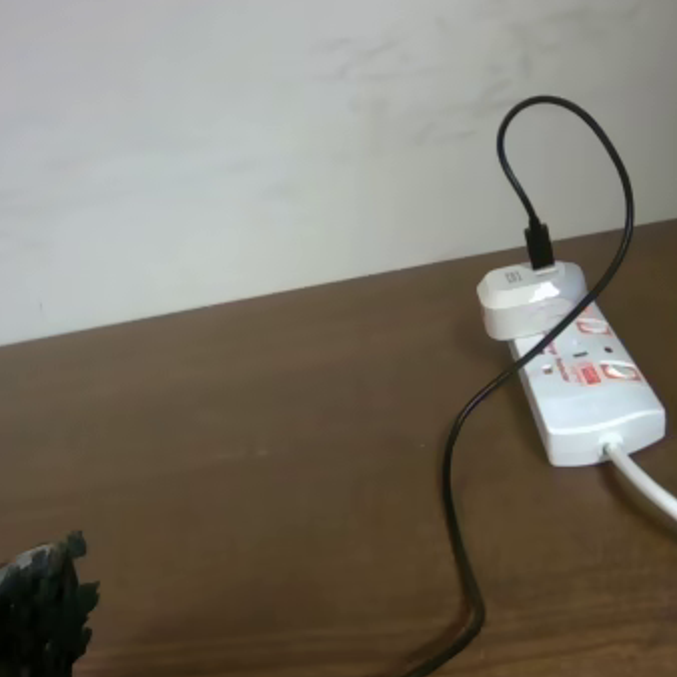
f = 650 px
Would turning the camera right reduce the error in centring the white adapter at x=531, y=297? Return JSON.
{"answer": "yes"}
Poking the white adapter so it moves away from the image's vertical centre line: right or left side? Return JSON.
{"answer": "left"}
